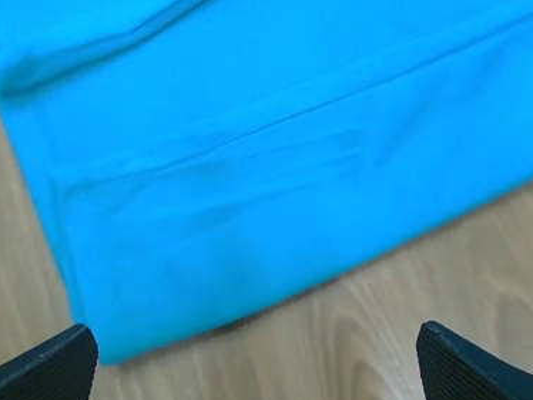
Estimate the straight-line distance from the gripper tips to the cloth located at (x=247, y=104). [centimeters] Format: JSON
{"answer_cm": 14.3}
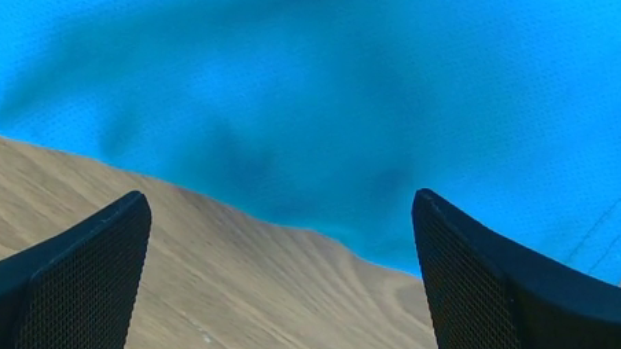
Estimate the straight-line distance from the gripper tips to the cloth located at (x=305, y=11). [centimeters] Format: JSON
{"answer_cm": 5.2}
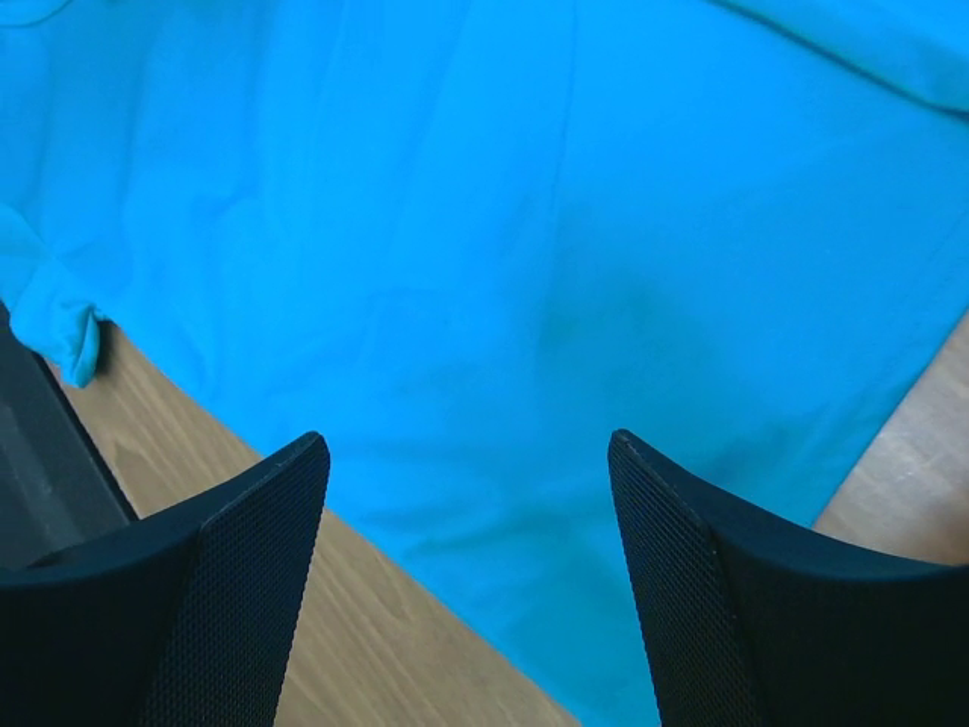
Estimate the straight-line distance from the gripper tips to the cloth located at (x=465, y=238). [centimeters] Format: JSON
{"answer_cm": 13.8}
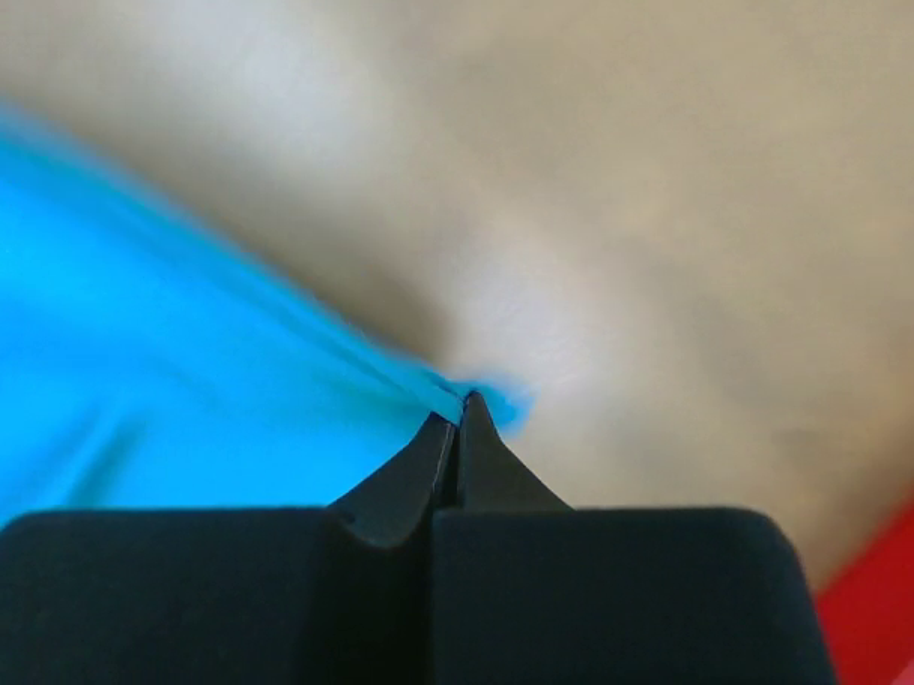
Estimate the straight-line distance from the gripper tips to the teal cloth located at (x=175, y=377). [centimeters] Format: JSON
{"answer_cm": 15.5}
